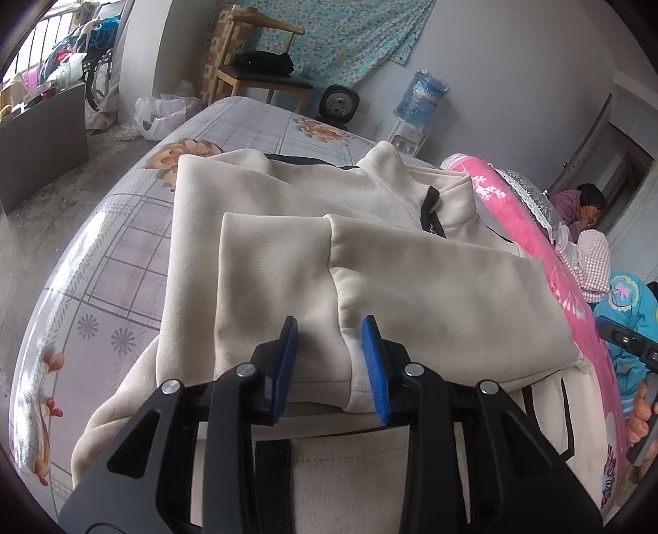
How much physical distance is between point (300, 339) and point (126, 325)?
96 mm

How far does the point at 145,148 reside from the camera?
89.7 cm

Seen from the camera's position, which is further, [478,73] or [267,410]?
[478,73]

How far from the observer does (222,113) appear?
0.304 metres

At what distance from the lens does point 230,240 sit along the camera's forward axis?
0.133 metres

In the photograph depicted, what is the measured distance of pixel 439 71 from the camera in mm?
1327

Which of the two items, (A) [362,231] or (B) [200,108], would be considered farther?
(B) [200,108]

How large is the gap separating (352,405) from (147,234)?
6.41 inches

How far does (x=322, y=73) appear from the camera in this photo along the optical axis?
4.455ft

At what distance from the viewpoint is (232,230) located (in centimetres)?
13.8

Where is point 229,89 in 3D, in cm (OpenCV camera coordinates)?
(-61.8, -105.0, 118.6)

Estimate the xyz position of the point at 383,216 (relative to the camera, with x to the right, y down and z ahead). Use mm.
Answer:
(53, -45, 244)

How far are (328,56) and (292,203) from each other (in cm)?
173.0

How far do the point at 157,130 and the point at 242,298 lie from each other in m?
1.316

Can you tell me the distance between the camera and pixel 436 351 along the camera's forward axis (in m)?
0.150

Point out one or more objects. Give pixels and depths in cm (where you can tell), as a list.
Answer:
- sleeve cuff (321, 362): 11.2 cm
- floral checked sheet (123, 263): 11.8 cm
- water dispenser (419, 102)
- wooden chair (277, 79): 89.3 cm
- large cream jacket (287, 229): 15.2 cm
- fan (339, 102): 140.0 cm

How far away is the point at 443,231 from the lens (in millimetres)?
282

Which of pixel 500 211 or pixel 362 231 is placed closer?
pixel 362 231
